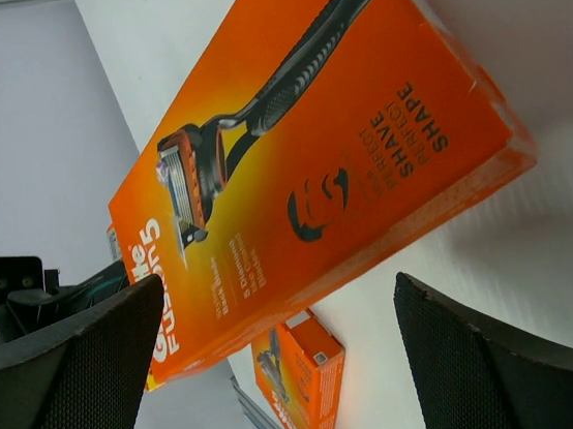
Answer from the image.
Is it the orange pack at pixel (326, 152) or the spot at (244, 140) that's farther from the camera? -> spot at (244, 140)
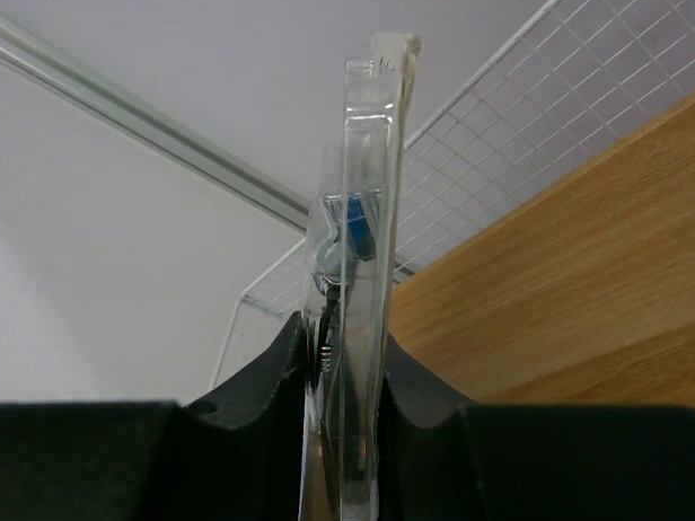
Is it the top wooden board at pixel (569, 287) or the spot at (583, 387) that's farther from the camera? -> top wooden board at pixel (569, 287)
